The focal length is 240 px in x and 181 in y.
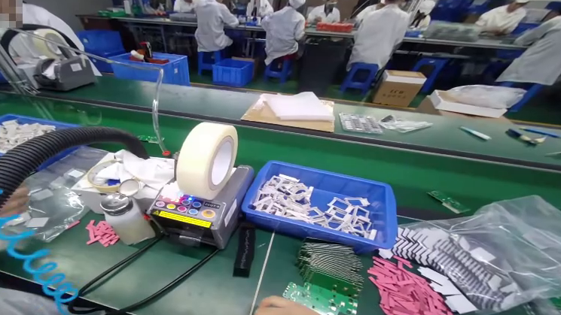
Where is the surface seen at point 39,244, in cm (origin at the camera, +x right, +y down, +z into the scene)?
(-42.8, 20.3, 31.8)

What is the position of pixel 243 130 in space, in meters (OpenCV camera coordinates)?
(-0.111, -0.104, 0.710)

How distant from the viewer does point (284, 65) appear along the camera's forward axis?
11.964 ft

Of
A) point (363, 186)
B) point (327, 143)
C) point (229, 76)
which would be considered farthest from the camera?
point (229, 76)

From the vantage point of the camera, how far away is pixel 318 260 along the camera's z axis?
370 millimetres

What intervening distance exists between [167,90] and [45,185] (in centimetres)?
83.4

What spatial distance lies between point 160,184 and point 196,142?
0.576ft

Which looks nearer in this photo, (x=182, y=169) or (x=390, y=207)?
(x=182, y=169)

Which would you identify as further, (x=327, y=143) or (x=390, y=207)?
(x=327, y=143)

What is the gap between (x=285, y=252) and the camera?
39.4 centimetres

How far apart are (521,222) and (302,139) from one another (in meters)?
0.485

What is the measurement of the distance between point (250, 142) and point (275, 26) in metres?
3.160

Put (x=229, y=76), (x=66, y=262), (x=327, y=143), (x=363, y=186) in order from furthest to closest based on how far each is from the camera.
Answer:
(x=229, y=76) → (x=327, y=143) → (x=363, y=186) → (x=66, y=262)

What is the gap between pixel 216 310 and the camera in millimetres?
288

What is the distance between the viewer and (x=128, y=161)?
0.357 meters

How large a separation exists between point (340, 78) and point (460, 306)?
3.864 m

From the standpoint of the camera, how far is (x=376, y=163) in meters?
0.792

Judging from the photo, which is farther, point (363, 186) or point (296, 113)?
point (296, 113)

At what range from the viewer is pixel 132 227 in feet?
1.037

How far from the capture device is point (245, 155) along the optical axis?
705 millimetres

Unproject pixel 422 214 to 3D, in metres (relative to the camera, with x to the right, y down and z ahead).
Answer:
(0.468, 0.263, 0.876)

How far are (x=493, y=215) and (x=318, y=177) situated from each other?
30.5 cm

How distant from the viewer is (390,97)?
327.8 centimetres
